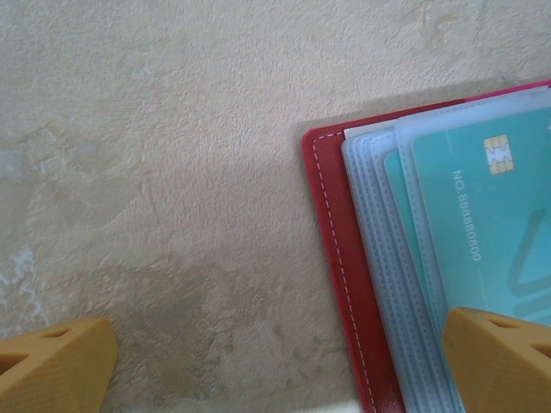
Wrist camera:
### Distance, pixel column 165, row 337 to the teal card at pixel column 483, row 224? Round it. Write numbers in words.
Ten centimetres

### Distance, pixel column 72, row 201 to pixel column 466, row 222? Round it. Write numbers in words.
Eleven centimetres

### Distance, pixel column 541, row 306 to pixel column 448, row 397? Round it. Write numbers in words.
Four centimetres

### Distance, pixel column 278, row 175 to pixel column 188, row 269? Round it. Write numbers in words.
Four centimetres

